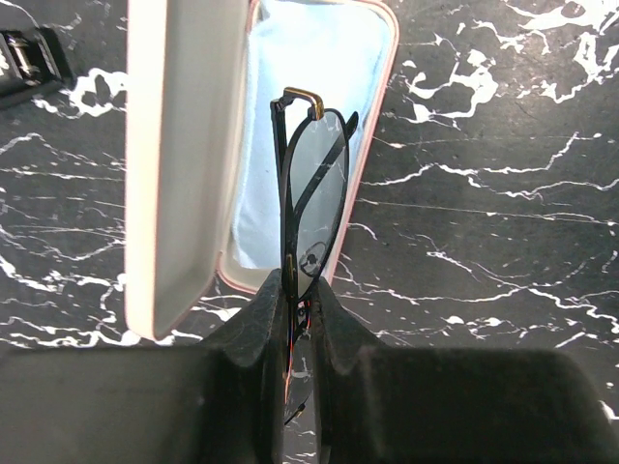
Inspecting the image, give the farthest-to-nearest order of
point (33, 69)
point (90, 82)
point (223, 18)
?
point (90, 82) > point (33, 69) > point (223, 18)

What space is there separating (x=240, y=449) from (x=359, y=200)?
6.59 inches

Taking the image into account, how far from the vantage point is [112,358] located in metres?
0.033

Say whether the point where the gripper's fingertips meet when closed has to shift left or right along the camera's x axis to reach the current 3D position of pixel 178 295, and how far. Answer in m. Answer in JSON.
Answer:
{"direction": "left", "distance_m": 0.059}

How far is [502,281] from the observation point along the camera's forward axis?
21.7cm

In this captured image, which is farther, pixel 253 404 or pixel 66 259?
pixel 66 259

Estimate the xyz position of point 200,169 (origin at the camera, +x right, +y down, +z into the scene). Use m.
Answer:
(-0.046, -0.030, 0.173)

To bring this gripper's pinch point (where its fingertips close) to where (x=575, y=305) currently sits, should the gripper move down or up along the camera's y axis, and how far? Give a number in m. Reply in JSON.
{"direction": "down", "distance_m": 0.022}

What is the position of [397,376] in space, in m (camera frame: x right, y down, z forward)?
(0.008, 0.012, 0.032)

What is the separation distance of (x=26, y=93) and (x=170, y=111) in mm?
146

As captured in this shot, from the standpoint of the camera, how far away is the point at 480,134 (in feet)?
0.625

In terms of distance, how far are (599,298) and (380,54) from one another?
180mm

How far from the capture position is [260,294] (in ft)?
0.390

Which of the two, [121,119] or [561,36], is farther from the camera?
[121,119]

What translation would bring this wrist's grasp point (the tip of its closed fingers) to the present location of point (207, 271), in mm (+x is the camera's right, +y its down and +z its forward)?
(-54, 3, 75)

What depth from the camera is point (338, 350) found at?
3.00 inches

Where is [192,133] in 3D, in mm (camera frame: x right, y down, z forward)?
(-45, -41, 155)

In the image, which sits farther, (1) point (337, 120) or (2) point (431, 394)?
(1) point (337, 120)

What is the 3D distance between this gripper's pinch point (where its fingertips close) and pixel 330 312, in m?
0.049

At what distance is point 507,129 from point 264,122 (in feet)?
0.403

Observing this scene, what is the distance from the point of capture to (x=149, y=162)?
13.5 cm

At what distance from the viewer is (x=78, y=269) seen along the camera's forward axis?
26.9 cm

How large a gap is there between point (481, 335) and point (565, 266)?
0.062 meters

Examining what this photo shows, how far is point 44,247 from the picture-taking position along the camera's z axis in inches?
10.52

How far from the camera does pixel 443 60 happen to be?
7.14 inches

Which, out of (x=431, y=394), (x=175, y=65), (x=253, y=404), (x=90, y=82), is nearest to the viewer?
(x=431, y=394)

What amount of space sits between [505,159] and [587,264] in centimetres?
7.6
